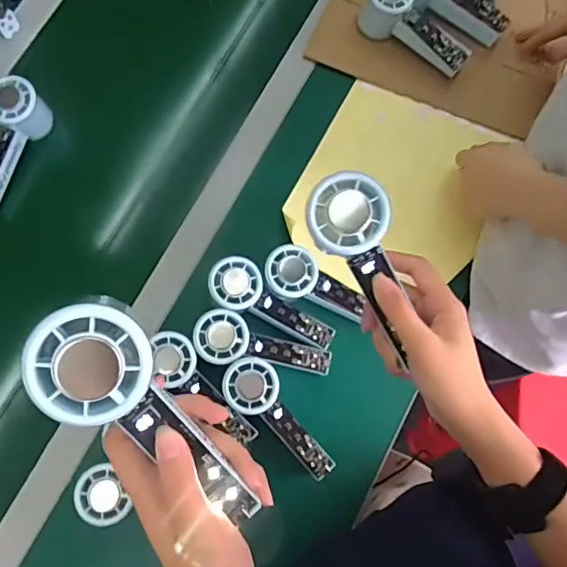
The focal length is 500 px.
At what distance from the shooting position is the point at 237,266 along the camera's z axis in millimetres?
536

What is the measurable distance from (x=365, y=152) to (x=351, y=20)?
181 mm

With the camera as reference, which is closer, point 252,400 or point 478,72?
point 252,400

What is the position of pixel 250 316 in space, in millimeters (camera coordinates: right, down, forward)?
(-37, 37, 541)

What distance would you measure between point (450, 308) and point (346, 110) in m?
0.368

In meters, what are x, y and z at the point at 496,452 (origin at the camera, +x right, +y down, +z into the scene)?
(0.143, 0.114, 0.340)

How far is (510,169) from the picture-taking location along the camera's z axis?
534 mm

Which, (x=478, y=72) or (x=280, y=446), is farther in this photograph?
(x=478, y=72)

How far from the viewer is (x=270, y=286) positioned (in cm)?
53.9

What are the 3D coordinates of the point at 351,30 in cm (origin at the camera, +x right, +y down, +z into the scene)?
(8.7, -32.8, 66.0)

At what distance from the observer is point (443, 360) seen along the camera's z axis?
0.342 metres

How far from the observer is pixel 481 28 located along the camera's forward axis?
64.8 centimetres

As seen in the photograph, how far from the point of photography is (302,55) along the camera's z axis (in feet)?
2.154

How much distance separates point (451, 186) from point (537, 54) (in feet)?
0.768

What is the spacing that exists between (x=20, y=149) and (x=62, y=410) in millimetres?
485

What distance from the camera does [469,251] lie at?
59.4 centimetres

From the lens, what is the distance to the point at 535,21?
681 millimetres

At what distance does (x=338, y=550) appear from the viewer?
18.65 inches

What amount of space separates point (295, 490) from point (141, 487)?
28.7cm

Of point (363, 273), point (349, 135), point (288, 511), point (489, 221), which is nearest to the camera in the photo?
point (363, 273)

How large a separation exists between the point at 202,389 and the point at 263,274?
14.0 centimetres

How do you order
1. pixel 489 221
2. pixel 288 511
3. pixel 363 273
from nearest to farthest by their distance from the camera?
pixel 363 273
pixel 288 511
pixel 489 221

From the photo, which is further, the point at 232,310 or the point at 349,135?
the point at 349,135
